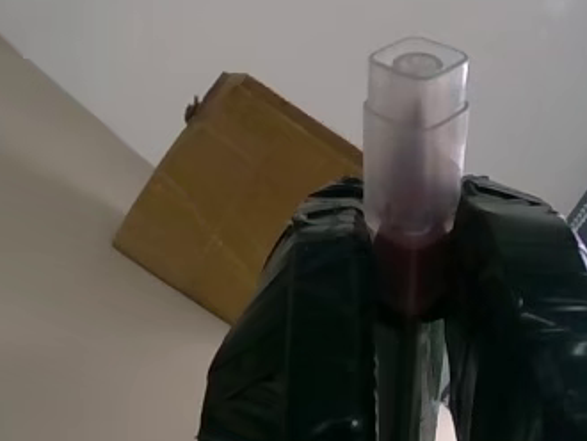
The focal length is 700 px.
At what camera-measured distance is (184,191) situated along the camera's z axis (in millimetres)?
452

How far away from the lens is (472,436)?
0.244ft

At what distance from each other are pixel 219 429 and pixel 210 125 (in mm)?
384

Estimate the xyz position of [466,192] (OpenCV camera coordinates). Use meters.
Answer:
(0.021, -0.003, 0.084)

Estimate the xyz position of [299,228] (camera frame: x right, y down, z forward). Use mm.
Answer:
(1, 1, 80)

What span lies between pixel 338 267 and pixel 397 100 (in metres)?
0.019

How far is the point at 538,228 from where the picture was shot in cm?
7.4

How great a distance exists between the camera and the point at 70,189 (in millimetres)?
525

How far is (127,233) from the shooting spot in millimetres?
468

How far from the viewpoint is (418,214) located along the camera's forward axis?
0.080 m

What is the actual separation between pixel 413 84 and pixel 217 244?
39.1cm

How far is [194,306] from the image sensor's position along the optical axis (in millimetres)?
471

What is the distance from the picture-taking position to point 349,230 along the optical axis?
0.262ft

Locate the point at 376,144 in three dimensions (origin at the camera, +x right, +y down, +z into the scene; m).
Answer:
(0.009, -0.009, 0.079)

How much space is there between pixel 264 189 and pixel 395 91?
37.1cm

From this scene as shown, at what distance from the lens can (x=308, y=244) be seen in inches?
3.03
